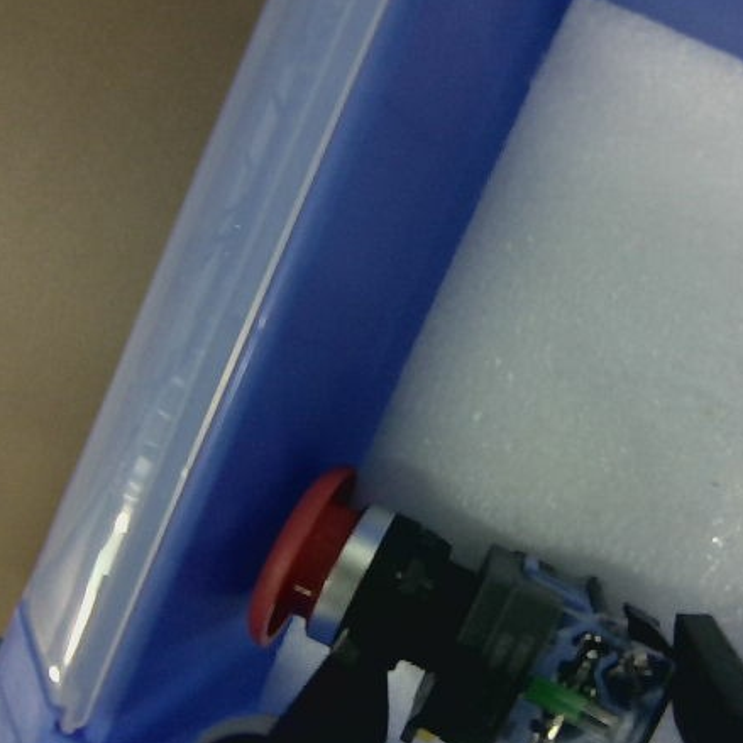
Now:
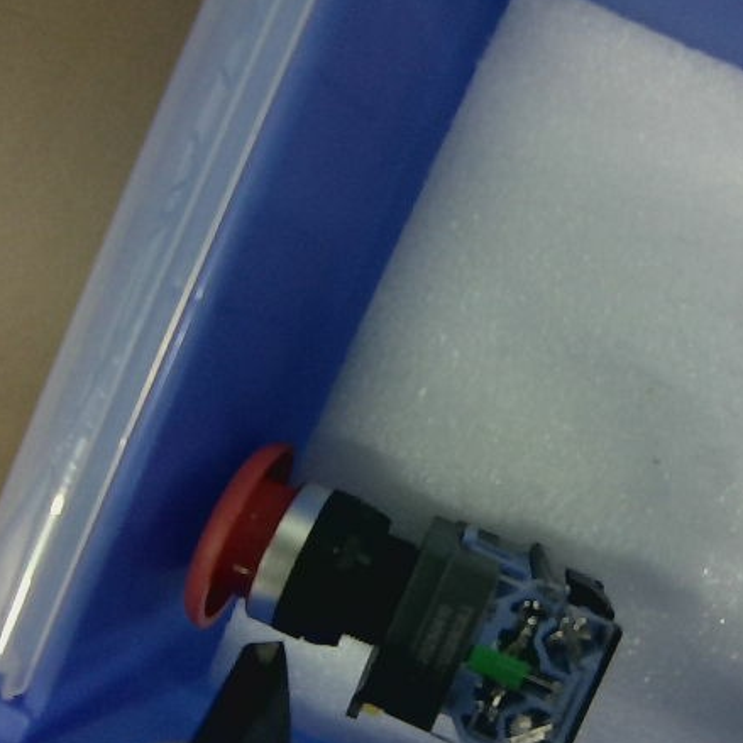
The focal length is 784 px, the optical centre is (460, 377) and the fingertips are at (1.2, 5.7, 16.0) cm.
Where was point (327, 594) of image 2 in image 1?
[390, 618]
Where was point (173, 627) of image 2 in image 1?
[232, 649]
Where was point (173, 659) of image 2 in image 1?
[231, 681]
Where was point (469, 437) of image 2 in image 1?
[524, 461]
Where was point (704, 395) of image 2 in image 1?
out of view
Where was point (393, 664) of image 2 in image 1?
[451, 691]
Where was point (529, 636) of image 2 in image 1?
[589, 669]
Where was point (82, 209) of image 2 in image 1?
[109, 223]
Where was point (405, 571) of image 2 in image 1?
[468, 598]
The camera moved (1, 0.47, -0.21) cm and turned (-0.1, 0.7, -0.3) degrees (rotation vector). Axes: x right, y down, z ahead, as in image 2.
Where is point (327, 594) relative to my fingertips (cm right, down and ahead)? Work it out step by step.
Match in image 1: (390, 618)
Lens distortion: small
Without the rotation = (390, 618) rotated by (0.1, -0.7, 0.3) degrees = (379, 616)
Shift in x = 379 - 327 = 52 px
Pixels from centre = 379 - 460 = -81 px
Depth = (focal length * move right - pixels from centre * move ahead) / shift = (784 * 1 - (-81) * (-0.21)) / 52 = (784 - 17.01) / 52 = 766.99 / 52 = 14.7 cm
Right of the camera = (x - centre x) * depth / focal length = (327 - 460) * 14.7 / 784 = -2.5 cm
Down from the camera = (y - centre y) * depth / focal length = (594 - 377) * 14.7 / 784 = 4.1 cm
Offset = (right, down, depth) - fingertips = (-2.5, 4.1, 14.7) - (1.2, 5.7, 16.0) = (-3.7, -1.6, -1.3) cm
Between the fingers? no
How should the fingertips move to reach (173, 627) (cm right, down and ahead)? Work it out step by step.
Match in image 1: (232, 649)
Lens distortion: small
Without the rotation = (232, 649) rotated by (0.1, -0.7, 0.3) degrees = (220, 647)
Shift in x = 220 - 173 = 47 px
Pixels from centre = 220 - 460 = -240 px
Depth = (focal length * move right - pixels from centre * move ahead) / shift = (784 * 1 - (-240) * (-0.21)) / 47 = (784 - 50.4) / 47 = 733.6 / 47 = 15.6 cm
Right of the camera = (x - centre x) * depth / focal length = (173 - 460) * 15.6 / 784 = -5.7 cm
Down from the camera = (y - centre y) * depth / focal length = (627 - 377) * 15.6 / 784 = 5.0 cm
Offset = (right, down, depth) - fingertips = (-5.7, 5.0, 15.6) - (1.2, 5.7, 16.0) = (-6.9, -0.7, -0.4) cm
Between the fingers? no
